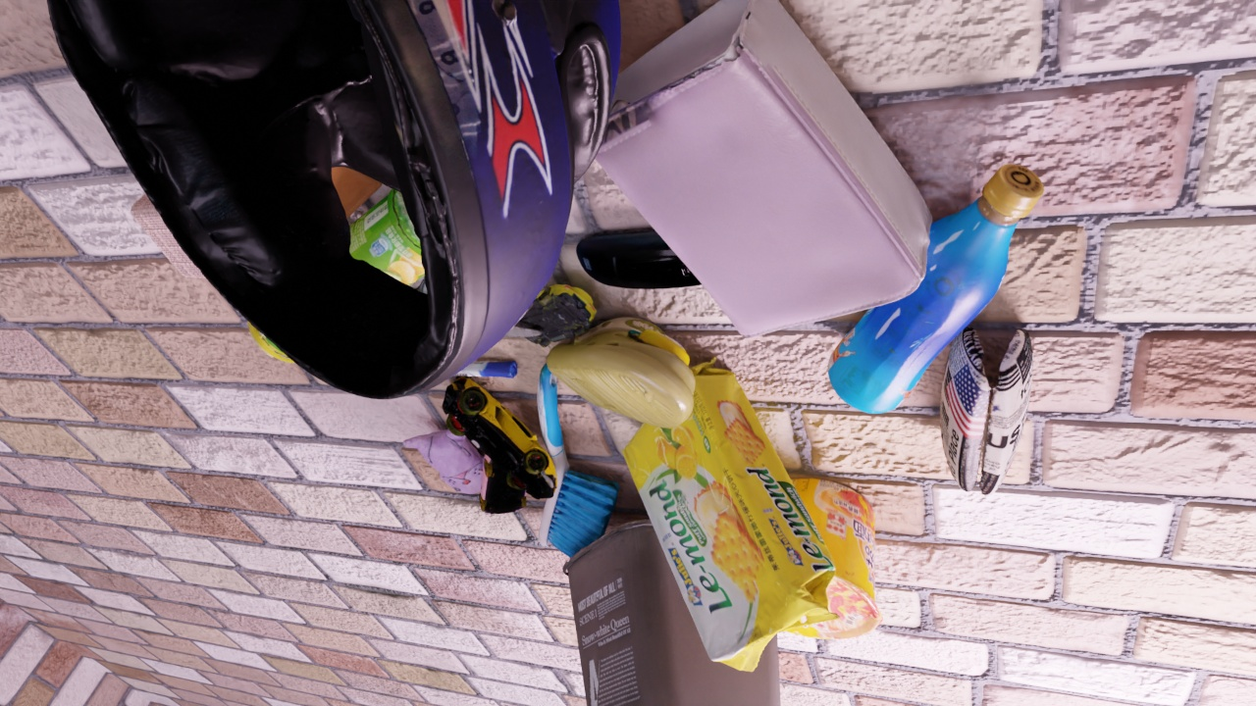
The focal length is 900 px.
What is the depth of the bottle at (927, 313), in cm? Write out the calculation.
Opposite edges: (1031, 171), (850, 406)
Actual span ≈ 20.3 cm
Span in the image = sqrt((1031 - 850)^2 + (406 - 171)^2) = 297 px
Distance = focal length * actual span / span in the image = 900 * 20.3 / 297 = 61.5 cm
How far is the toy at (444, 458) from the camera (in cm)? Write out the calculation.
Opposite edges: (417, 436), (482, 493)
Actual span ≈ 9.7 cm
Span in the image = sqrt((482 - 417)^2 + (493 - 436)^2) = 86 px
Distance = focal length * actual span / span in the image = 900 * 9.7 / 86 = 101.5 cm
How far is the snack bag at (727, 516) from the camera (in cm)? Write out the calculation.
Opposite edges: (698, 364), (816, 622)
Actual span ≈ 24.7 cm
Span in the image = sqrt((816 - 698)^2 + (622 - 364)^2) = 284 px
Distance = focal length * actual span / span in the image = 900 * 24.7 / 284 = 78.3 cm
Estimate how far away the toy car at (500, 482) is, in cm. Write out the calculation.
Opposite edges: (489, 458), (489, 513)
Actual span ≈ 6.1 cm
Span in the image = 513 - 458 = 55 px
Distance = focal length * actual span / span in the image = 900 * 6.1 / 55 = 99.8 cm
